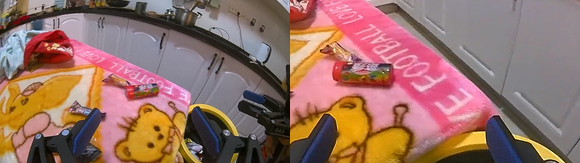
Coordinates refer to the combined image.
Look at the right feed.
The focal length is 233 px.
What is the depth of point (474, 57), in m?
1.06
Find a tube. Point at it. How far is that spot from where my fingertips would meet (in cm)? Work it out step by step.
Where the fingertips would meet: pixel (413, 122), depth ≈ 12.9 cm
Tube: pixel (363, 72), depth ≈ 33.3 cm
Ahead = object depth - fingertip depth = 33.3 - 12.9 = 20.4 cm
Right of the fingertips ≈ -7.1 cm
Down from the fingertips ≈ -1.6 cm
Total distance = √(ahead² + right² + down²) = √(20.4² + (-7.1)² + (-1.6)²) = 21.7 cm
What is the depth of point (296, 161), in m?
0.08
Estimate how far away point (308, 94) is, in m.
0.33
